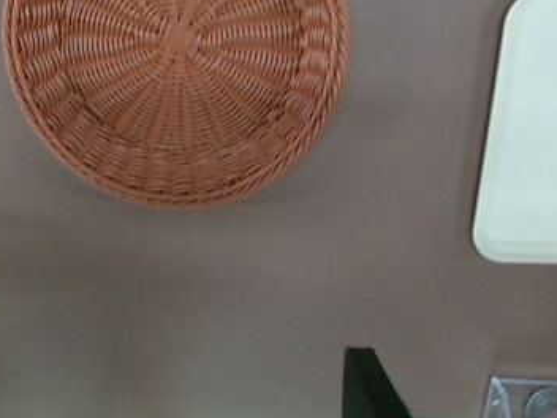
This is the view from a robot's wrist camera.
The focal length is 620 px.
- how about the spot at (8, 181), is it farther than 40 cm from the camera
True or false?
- True.
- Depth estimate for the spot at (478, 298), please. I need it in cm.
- Roughly 67.1 cm.
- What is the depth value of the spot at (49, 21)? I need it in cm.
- Roughly 51.7 cm.
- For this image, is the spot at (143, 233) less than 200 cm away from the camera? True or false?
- True.
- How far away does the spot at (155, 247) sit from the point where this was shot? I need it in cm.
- Roughly 63.3 cm.
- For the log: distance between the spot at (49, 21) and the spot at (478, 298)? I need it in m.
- Roughly 0.508 m.
